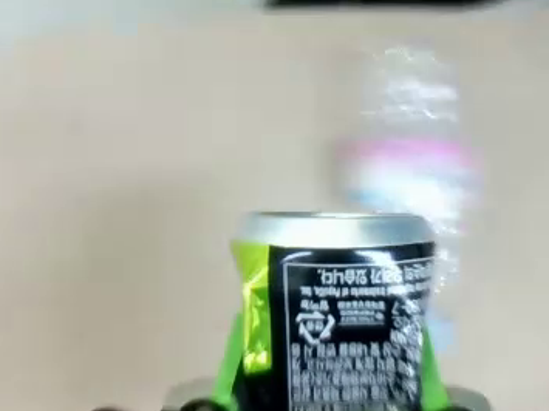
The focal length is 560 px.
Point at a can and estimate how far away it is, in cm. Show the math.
Position in the image: (336, 285)
Edges: (245, 379), (421, 379)
Apparent size = 421 - 245 = 176 px
Real size: about 3.9 cm
Depth = focal length * real size / apparent size = 560 * 3.9 / 176 = 12.4 cm
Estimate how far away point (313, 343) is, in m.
0.12
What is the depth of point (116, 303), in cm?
28.1
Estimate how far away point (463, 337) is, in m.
0.33
